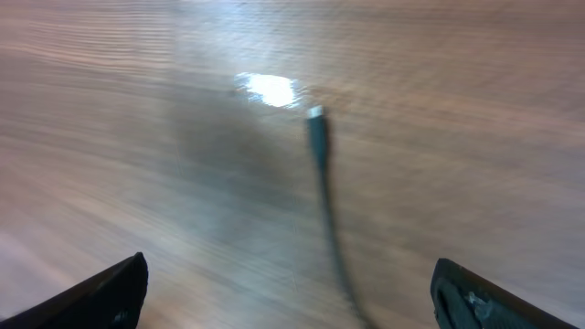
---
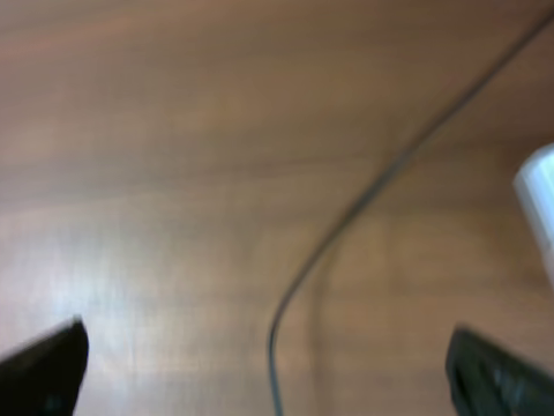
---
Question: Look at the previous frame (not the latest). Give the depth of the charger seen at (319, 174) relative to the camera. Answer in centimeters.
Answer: 20.2

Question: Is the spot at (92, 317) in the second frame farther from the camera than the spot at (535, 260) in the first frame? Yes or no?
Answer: Yes.

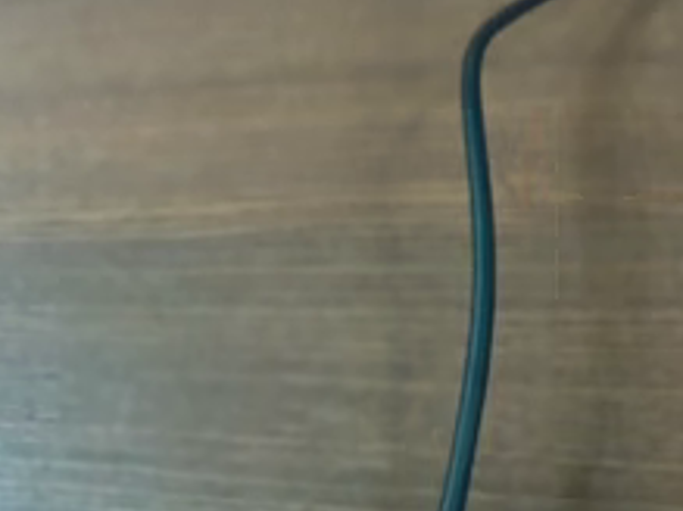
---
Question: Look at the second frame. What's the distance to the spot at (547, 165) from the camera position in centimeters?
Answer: 23.7

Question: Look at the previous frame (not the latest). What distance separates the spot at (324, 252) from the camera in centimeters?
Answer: 26.8

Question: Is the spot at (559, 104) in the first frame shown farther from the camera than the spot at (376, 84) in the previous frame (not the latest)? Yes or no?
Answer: No.

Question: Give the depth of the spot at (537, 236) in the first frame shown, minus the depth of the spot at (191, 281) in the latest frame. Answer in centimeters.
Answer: -6.9

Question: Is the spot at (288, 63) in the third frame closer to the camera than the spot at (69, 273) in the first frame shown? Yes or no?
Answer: Yes.

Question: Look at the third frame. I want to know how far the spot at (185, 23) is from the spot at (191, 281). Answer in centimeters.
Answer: 9.4

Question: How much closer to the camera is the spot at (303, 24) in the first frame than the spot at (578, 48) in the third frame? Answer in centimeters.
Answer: 5.9

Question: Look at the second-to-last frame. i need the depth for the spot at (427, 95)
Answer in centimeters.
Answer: 30.1

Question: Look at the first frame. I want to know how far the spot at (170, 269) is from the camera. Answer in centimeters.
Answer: 27.8

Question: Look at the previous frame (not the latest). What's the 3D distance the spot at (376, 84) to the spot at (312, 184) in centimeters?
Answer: 10.4

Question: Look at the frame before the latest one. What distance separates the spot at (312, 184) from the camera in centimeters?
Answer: 29.0

